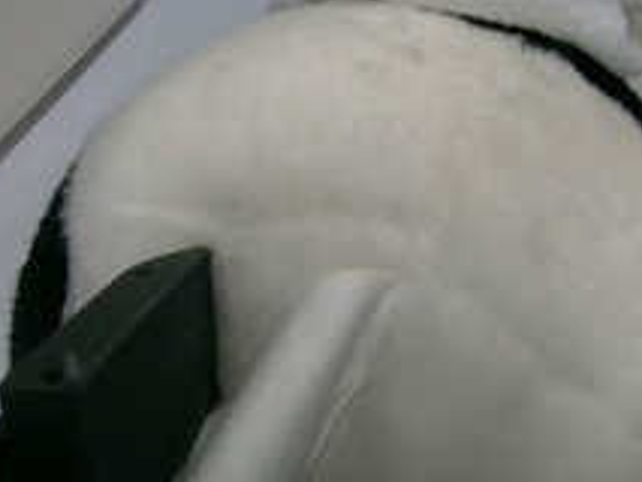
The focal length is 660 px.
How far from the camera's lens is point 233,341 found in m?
0.100

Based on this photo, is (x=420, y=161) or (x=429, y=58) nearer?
(x=420, y=161)

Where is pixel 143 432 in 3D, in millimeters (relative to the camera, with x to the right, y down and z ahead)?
(-20, 21, 77)

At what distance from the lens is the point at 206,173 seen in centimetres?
10.1

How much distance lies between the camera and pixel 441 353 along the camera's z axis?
0.293 ft

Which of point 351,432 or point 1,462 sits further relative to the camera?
point 351,432

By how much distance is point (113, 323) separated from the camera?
0.247 feet

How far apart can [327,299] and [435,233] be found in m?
0.018

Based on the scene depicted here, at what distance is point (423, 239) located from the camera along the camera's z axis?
0.092 metres

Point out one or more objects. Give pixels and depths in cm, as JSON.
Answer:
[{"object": "plush", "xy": [423, 179], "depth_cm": 9.4}]

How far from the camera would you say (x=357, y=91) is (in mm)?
116

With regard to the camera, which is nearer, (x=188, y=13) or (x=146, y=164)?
(x=146, y=164)

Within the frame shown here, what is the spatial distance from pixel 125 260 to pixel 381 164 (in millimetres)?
41

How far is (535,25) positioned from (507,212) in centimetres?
5.0

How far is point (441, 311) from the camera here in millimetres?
90

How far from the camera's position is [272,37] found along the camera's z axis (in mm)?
111

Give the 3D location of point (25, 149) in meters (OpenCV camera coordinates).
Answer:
(-0.130, -0.041, 0.312)

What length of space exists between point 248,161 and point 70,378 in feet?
0.144
